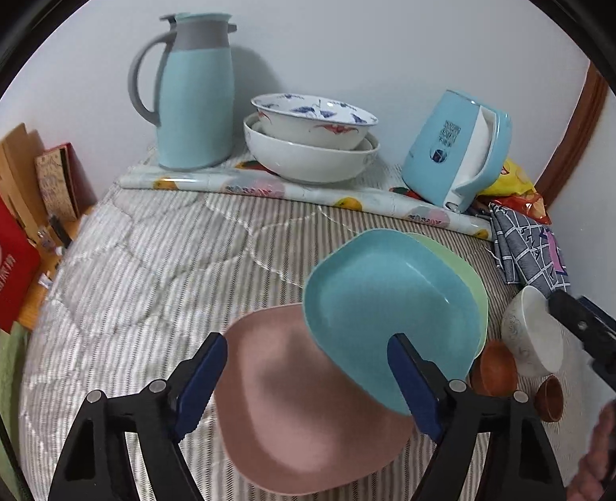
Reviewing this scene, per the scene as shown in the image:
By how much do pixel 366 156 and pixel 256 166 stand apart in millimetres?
165

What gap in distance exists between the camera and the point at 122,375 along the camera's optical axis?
0.14m

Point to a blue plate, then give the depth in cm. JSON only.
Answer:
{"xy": [387, 309], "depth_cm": 18.9}

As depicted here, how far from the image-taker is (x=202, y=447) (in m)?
0.12

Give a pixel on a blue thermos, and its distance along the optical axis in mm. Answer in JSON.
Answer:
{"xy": [192, 90], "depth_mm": 241}

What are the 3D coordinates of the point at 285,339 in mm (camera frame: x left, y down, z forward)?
(18, 71, 187)

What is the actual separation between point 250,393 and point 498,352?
26.0 centimetres

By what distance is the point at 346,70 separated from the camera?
0.34 metres

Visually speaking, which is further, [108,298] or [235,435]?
[108,298]

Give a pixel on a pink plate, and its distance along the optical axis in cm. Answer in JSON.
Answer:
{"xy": [312, 409], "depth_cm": 15.7}

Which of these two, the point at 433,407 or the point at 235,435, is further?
the point at 235,435

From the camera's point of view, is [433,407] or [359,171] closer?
[433,407]

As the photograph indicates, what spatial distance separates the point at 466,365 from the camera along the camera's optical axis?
143 millimetres

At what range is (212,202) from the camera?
0.29m

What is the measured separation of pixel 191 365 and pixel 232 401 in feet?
0.31

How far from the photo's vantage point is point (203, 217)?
27.0 centimetres

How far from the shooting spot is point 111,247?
21.8cm

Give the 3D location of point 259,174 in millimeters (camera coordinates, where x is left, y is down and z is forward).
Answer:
(65, -104, 317)

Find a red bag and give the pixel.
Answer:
[9, 265]

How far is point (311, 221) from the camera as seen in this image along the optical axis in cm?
29.4

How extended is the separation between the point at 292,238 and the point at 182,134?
0.22 metres
